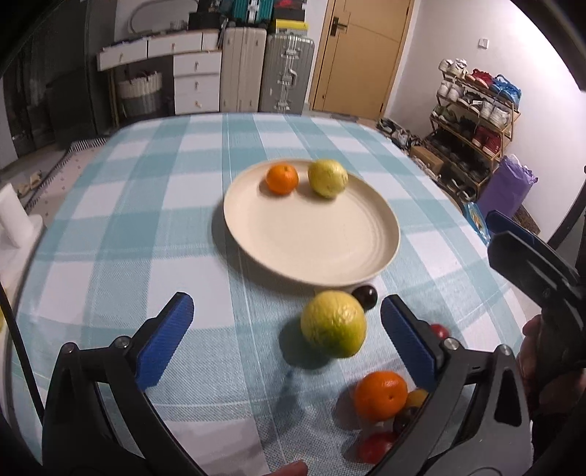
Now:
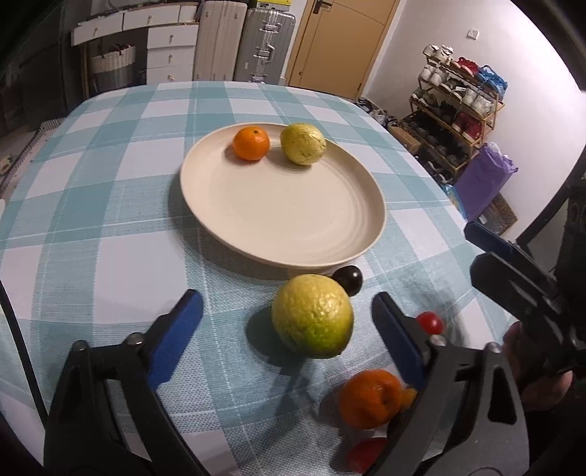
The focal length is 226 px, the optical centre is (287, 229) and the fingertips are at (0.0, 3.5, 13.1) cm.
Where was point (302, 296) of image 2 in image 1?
[324, 307]
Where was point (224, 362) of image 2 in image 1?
[260, 362]
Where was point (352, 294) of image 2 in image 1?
[367, 309]
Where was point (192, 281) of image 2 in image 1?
[235, 297]
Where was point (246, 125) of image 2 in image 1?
[277, 162]
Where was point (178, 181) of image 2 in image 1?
[221, 212]
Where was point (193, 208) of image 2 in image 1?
[235, 235]
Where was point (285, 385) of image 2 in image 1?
[309, 382]
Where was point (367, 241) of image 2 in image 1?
[383, 262]
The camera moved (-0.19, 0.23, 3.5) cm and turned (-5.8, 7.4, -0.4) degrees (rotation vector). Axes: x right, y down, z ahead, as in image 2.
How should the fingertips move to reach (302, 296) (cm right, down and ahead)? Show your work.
In image 1: (324, 307)
Lens distortion: too large to triangulate
Depth ~ 11.0 cm
Right of the camera ~ 0.8 cm
Down from the camera ~ 3.4 cm
Offset = (right, down, depth) - fingertips = (0.8, 3.4, 11.0) - (0.0, 3.5, 13.1) = (0.8, -0.1, -2.1) cm
Between the fingers? yes
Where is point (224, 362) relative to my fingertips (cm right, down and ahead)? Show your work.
In image 1: (260, 362)
Lens distortion: noticeable, but triangulation still works here
Corrected for the turn = (260, 362) rotated by (5.8, -7.4, 0.4) degrees = (231, 335)
Parallax in y = 335 - 362 = -27 px
Pixels from centre = 335 - 229 = 106 px
Depth = (focal length * move down - pixels from centre * move ahead) / parallax = (226 * 0.23 - 106 * 3.5) / (-27) = (51.98 - 371) / (-27) = -319.02 / (-27) = 11.8 cm
Right of the camera ~ -3.9 cm
Down from the camera ~ 8.2 cm
Offset = (right, down, depth) - fingertips = (-3.9, 8.2, 11.8) - (0.0, 3.5, 13.1) = (-3.9, 4.7, -1.3) cm
Between the fingers? no
